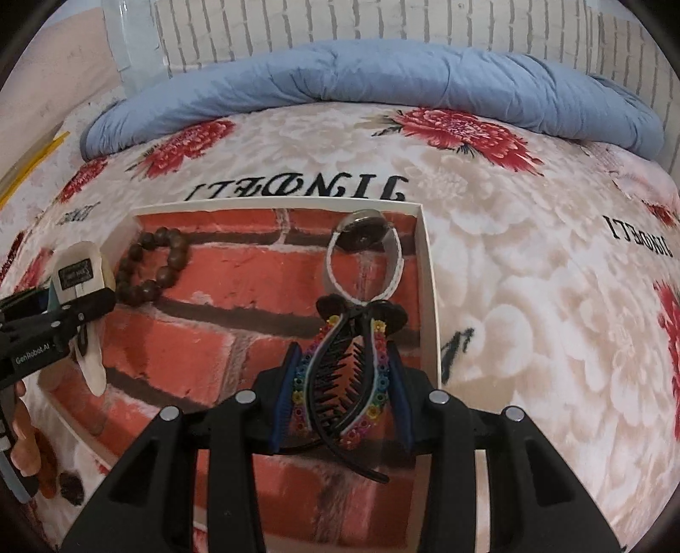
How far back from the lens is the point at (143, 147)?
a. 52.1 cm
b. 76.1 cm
a.
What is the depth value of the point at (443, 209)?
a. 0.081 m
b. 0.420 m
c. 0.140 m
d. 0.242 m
d.
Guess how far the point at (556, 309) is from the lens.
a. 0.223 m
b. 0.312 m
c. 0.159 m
c.
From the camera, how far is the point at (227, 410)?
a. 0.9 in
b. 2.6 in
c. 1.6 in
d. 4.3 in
b.
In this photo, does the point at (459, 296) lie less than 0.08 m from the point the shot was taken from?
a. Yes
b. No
b.
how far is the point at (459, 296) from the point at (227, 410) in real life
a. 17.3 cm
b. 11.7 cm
a.
